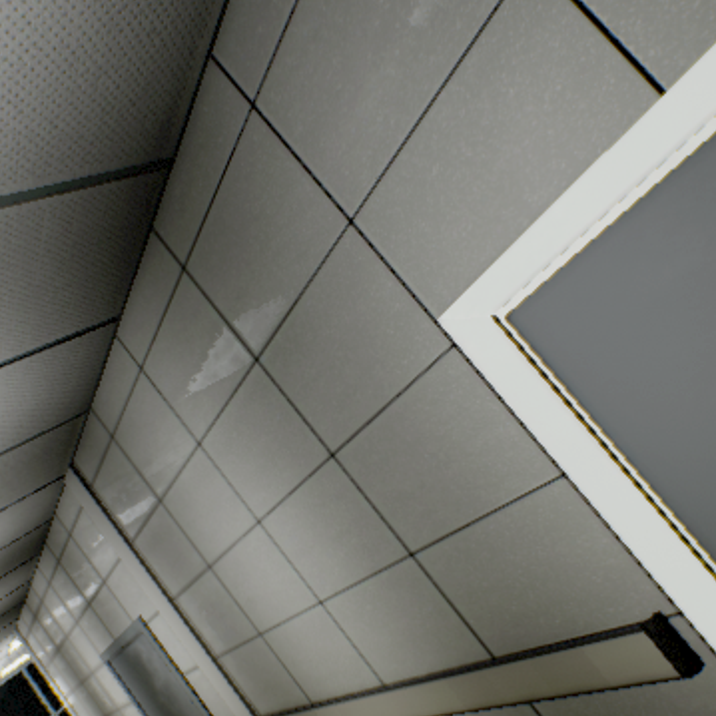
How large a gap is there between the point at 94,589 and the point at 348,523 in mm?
3813

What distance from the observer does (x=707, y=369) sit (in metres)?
1.46

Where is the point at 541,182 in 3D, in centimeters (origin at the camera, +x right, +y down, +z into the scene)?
(43, -41, 156)

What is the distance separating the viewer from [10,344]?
102 inches

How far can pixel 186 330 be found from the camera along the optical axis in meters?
2.80

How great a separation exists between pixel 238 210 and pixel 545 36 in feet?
3.90

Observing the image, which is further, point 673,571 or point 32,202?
point 32,202

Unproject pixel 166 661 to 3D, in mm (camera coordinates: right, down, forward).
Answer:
(-1506, 2386, 4821)

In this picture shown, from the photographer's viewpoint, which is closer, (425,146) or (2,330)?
(425,146)

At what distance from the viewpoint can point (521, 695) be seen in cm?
225

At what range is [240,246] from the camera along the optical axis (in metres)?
2.34

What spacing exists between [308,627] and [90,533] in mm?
2444

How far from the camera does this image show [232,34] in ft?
6.51

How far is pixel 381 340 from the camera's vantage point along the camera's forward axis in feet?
6.82

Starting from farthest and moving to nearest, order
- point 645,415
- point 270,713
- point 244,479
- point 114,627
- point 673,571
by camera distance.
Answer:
1. point 114,627
2. point 270,713
3. point 244,479
4. point 673,571
5. point 645,415

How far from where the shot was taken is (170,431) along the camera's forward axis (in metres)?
3.28

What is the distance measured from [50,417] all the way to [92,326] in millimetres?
831

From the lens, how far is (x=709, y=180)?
1.33m

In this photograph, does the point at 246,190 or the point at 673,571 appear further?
the point at 246,190

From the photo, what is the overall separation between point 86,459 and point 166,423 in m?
1.31

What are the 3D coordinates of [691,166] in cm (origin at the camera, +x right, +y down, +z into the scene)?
(67, -38, 134)

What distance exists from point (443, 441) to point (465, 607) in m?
0.71

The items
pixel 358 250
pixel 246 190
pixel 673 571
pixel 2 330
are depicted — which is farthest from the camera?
pixel 2 330
